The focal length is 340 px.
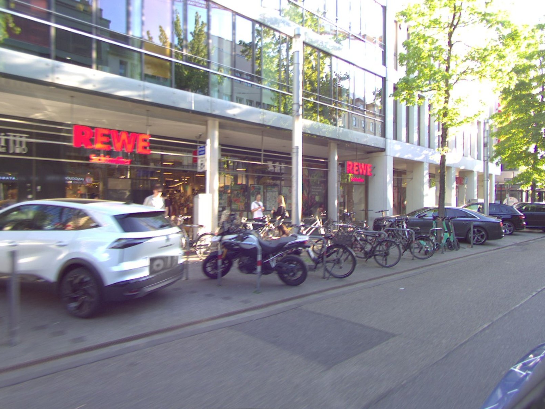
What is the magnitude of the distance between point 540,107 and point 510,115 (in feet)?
5.05

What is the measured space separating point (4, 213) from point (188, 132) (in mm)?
8014

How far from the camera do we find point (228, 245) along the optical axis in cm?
648

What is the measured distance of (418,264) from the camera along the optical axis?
9.36 meters

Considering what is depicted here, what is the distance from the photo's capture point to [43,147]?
33.7 feet

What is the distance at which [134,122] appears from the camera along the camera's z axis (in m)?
10.9

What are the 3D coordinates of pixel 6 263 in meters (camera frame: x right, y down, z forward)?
(-4.04, 0.87, 4.90)

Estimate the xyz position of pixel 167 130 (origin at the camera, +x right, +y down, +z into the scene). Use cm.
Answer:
(-384, -263, 1214)

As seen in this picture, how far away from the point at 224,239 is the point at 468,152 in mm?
23706

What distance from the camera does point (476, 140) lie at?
25.5m

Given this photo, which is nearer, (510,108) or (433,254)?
(433,254)

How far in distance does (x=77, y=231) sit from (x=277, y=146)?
39.3ft

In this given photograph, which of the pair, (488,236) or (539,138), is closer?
(488,236)

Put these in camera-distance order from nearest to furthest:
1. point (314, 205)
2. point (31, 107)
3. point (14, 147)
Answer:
point (31, 107), point (14, 147), point (314, 205)

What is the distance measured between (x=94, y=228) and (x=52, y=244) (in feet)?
2.20

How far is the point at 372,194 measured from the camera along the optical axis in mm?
17957

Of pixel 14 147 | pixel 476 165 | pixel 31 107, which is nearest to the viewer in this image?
pixel 31 107

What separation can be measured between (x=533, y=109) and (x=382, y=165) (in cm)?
1294

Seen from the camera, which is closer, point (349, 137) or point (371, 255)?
point (371, 255)

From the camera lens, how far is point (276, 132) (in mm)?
13445

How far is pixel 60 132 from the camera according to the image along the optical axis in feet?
34.7

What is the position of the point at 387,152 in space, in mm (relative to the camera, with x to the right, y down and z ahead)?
(5736, -2529, 17370)

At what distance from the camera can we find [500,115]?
23.9 metres
